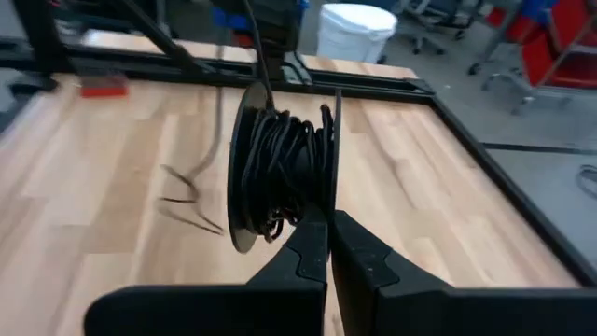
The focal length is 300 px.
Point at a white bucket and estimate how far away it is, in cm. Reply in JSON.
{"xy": [357, 26], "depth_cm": 154.7}
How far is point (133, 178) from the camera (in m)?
0.374
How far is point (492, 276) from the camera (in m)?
0.372
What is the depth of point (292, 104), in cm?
56.9
